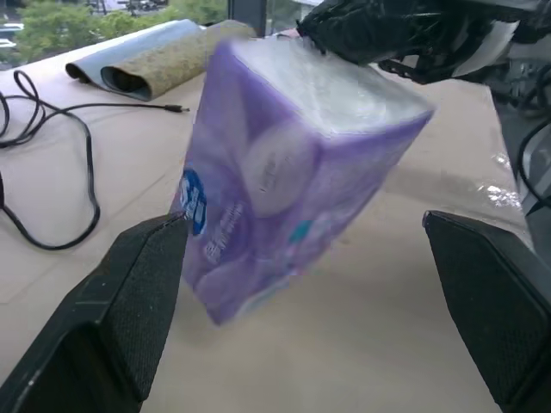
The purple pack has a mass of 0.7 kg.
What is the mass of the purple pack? The purple pack has a mass of 0.7 kg.
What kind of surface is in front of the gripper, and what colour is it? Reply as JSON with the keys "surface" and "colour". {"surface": "table", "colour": "beige"}
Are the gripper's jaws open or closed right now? The gripper's jaws are open.
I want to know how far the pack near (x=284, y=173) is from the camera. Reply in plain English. The camera is 0.114 m from the pack near (x=284, y=173).
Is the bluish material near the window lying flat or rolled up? It is rolled up.
